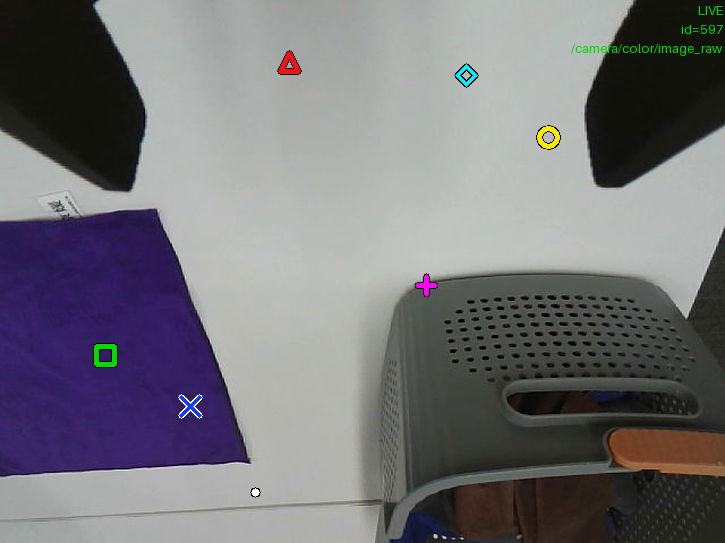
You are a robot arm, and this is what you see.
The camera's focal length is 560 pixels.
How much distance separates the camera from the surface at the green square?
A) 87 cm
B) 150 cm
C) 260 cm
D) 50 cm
D)
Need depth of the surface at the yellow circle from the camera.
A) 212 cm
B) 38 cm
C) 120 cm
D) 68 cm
B)
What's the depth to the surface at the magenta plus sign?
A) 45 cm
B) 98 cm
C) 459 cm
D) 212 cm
A)
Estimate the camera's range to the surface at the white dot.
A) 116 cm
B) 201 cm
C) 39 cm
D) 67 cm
D)
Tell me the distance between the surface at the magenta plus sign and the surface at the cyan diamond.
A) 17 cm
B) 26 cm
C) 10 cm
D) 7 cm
A)
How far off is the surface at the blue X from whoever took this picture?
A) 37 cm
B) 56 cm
B)
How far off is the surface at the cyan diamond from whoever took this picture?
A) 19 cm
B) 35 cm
B)
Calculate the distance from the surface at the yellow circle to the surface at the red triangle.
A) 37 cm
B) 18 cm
B)
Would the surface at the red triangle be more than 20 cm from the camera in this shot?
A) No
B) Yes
B)
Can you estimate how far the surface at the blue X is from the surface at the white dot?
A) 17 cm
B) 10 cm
A)
